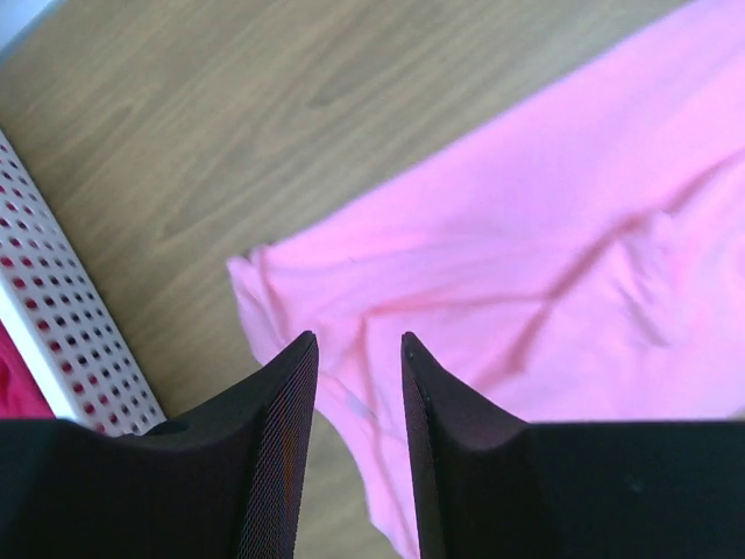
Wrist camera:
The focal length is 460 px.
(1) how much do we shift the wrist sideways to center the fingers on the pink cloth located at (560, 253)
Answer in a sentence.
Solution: Centering the tool tip on the pink cloth located at (560, 253) calls for a sideways translation of 4.2 inches to the right.
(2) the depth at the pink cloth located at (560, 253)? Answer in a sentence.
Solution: The z-distance from the camera to the pink cloth located at (560, 253) is 9.8 inches.
